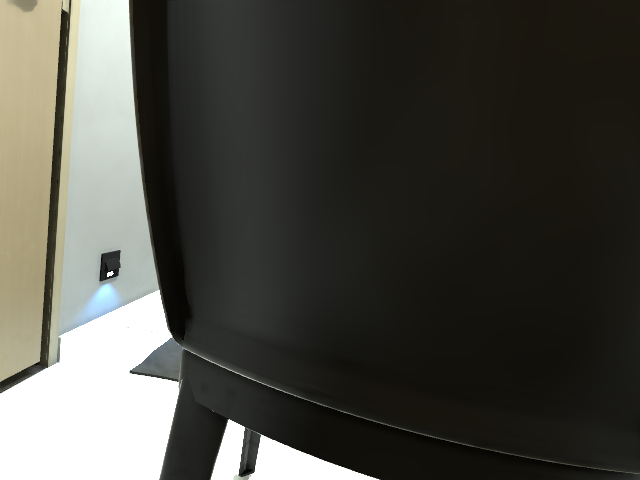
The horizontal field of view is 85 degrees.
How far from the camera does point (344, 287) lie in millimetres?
223

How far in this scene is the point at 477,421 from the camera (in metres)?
0.21

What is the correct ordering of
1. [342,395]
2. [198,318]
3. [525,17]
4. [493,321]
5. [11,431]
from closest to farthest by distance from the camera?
[525,17] → [493,321] → [342,395] → [198,318] → [11,431]

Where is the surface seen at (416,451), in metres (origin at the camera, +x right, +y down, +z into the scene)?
(0.063, 0.138, 0.229)

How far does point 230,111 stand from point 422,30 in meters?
0.12

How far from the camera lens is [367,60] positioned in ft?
0.63

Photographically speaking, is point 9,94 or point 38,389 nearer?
point 9,94

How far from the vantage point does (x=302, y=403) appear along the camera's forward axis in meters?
0.25

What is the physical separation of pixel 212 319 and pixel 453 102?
0.728 feet

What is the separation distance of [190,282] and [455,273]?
7.76 inches

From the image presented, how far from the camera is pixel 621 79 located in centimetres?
16.8

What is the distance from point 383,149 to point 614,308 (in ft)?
0.51

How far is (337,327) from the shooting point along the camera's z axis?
22.9 centimetres

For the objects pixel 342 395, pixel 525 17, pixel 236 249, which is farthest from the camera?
pixel 236 249

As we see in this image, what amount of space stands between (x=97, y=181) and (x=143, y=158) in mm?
1001

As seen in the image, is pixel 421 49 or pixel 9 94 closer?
pixel 421 49

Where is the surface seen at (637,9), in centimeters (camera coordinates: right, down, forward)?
(14.5, -10.6, 16.0)

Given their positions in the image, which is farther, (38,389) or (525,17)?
(38,389)

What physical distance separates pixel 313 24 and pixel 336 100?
4.3 cm

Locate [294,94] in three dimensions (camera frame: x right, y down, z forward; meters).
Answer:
(-0.015, -0.087, 0.210)

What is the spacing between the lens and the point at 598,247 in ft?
0.62

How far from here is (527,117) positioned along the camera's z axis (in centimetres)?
17.9

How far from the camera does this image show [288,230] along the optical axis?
0.23 meters
